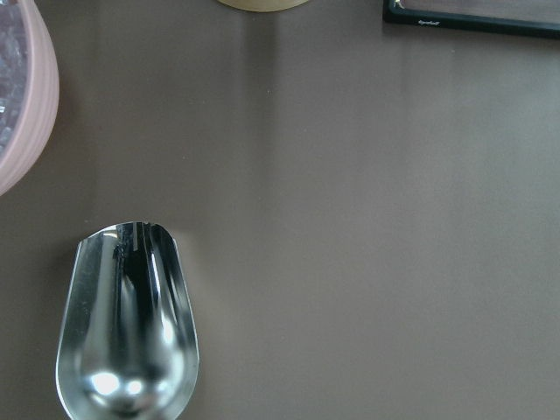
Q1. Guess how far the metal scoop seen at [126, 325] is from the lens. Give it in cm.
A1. Around 28.8 centimetres.

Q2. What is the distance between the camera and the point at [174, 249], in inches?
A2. About 11.6 inches from the camera.

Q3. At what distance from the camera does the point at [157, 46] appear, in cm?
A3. Maybe 30.8 centimetres.

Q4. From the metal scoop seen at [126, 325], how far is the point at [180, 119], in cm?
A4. Roughly 15.7 centimetres.

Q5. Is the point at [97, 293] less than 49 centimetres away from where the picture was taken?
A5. Yes

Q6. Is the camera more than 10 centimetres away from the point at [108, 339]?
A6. Yes

